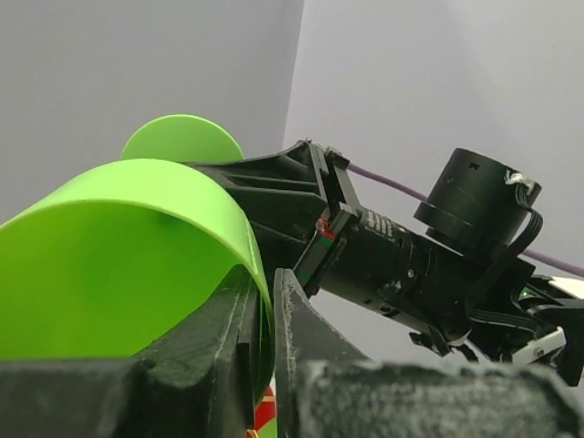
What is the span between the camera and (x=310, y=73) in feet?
3.26

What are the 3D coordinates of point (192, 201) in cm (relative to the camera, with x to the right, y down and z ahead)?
(-2.6, -0.5, 12.1)

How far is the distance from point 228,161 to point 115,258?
0.380 feet

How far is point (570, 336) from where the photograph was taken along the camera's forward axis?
0.945 ft

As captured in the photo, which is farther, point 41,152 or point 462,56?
point 462,56

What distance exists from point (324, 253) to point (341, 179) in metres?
0.06

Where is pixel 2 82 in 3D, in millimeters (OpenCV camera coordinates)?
(-350, -165, 548)

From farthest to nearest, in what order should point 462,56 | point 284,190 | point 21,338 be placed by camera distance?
point 462,56
point 284,190
point 21,338

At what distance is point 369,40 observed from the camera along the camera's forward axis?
0.92m

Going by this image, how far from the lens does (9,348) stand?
12.6 cm

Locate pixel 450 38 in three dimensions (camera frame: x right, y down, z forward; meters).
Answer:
(0.289, -0.330, 0.839)

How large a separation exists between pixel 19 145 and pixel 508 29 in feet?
2.57

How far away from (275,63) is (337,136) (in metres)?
0.20

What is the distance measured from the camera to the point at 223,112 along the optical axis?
0.87 metres

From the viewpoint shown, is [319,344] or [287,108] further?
[287,108]

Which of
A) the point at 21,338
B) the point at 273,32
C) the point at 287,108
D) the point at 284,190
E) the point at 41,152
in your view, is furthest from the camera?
the point at 287,108

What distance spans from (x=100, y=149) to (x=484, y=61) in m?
0.66

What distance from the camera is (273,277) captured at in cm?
23.4

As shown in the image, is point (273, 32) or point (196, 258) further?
point (273, 32)

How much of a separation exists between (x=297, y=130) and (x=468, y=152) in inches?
30.10

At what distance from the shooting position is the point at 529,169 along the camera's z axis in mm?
791

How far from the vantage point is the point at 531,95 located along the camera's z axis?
0.78 m

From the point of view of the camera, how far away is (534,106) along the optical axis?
77.5 centimetres
